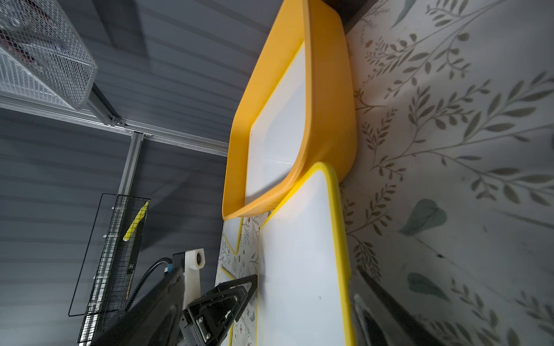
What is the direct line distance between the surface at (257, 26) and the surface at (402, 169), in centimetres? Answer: 27.6 cm
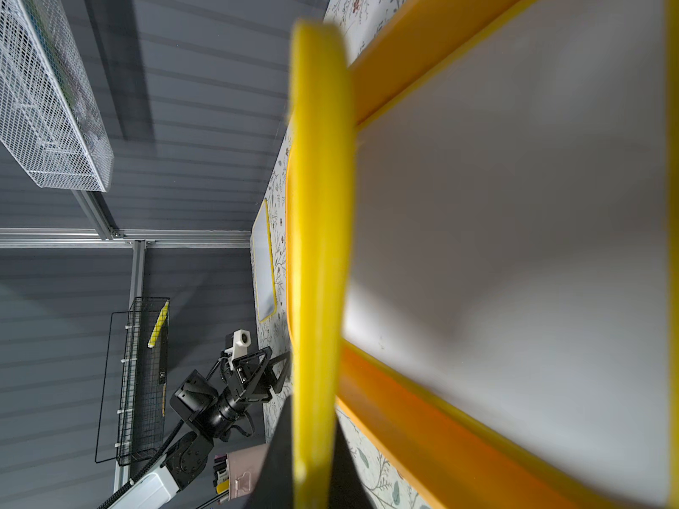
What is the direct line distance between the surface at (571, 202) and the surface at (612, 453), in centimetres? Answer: 11.2 cm
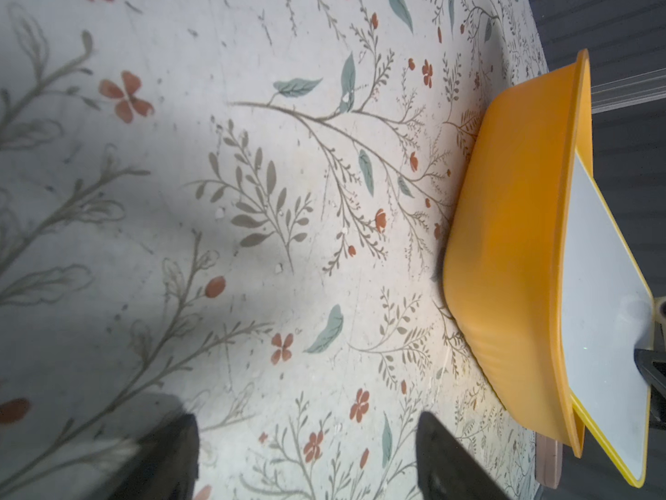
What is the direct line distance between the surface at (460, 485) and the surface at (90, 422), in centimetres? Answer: 8.9 cm
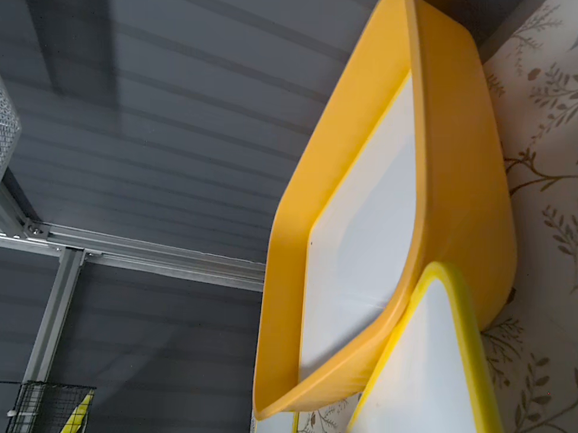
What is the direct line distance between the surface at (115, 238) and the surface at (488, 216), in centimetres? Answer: 63.2 cm
